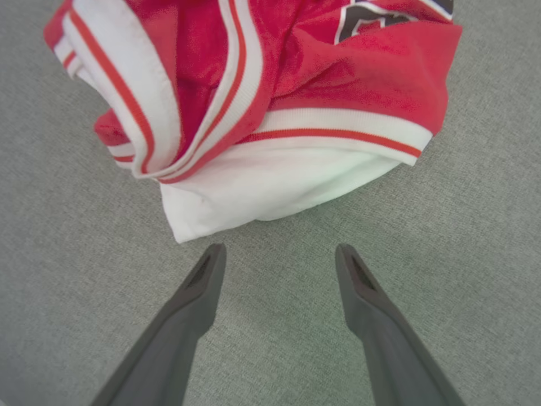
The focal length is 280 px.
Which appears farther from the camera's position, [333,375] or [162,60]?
[333,375]

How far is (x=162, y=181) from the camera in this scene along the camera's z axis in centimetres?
12.8

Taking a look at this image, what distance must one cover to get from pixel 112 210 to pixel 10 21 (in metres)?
0.151

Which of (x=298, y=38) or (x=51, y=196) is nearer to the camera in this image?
(x=298, y=38)

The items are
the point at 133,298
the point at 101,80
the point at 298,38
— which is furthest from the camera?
the point at 133,298

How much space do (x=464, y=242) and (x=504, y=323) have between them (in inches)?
2.01

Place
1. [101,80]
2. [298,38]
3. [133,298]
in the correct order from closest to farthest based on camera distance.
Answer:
[101,80] < [298,38] < [133,298]

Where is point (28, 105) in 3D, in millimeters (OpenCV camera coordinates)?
(-151, -61, 178)

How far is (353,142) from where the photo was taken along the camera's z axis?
0.441 ft

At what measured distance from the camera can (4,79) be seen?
18.2 cm

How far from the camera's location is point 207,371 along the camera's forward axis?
0.151 metres

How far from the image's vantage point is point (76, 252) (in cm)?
16.3

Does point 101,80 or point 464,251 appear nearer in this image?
point 101,80

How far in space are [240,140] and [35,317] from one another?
16.4 centimetres

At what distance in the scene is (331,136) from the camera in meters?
0.134

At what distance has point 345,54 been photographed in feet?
0.411

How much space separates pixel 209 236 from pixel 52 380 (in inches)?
5.06

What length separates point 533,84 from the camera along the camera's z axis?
0.175 m

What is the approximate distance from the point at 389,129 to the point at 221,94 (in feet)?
0.264

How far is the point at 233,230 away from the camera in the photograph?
15.9 cm

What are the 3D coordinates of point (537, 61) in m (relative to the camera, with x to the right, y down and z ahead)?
(0.178, -0.095, 0.180)

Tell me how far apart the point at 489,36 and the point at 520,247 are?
139 mm

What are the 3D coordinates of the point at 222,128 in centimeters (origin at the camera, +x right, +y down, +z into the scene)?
(-2.0, -3.2, 12.3)
